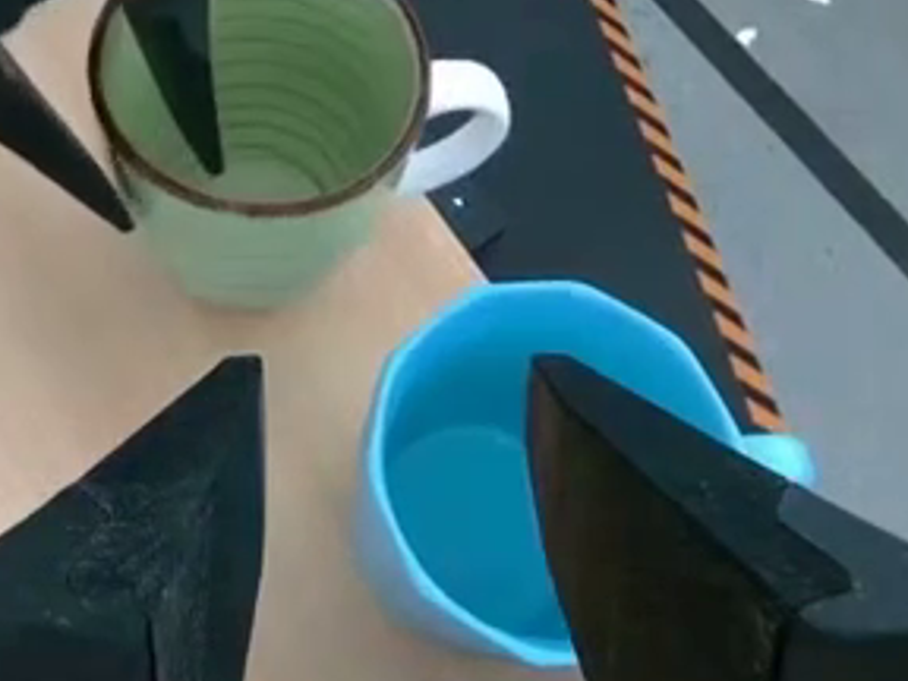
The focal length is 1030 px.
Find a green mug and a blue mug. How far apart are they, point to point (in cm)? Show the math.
Green mug: pixel (329, 80), depth ~ 30.5 cm
Blue mug: pixel (449, 531), depth ~ 30.3 cm
Offset across the image ~ 13.8 cm
Depth offset = 30.5 - 30.3 = 0.2 cm
Distance = sqrt(offset across the image**2 + depth offset**2) = sqrt(13.8**2 + 0.2**2) = 13.8 cm
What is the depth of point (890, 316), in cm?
147.9
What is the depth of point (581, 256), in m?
1.461
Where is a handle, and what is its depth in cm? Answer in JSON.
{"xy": [468, 89], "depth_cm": 28.1}
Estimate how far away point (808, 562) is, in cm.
6.3
